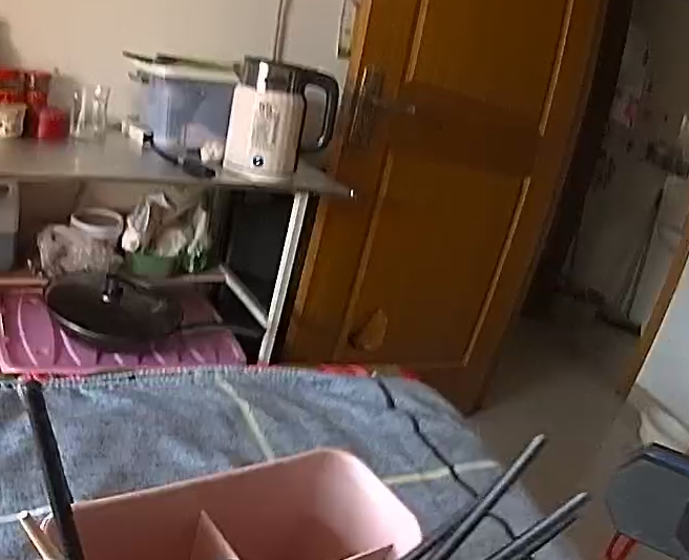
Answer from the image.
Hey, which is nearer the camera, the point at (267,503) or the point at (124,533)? Closer: the point at (124,533)
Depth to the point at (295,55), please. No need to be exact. The camera is 1.7 m from the point at (295,55).
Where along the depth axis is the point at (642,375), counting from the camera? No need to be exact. 2.8 m, roughly.
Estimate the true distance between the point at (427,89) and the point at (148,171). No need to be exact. Just about 0.7 m.
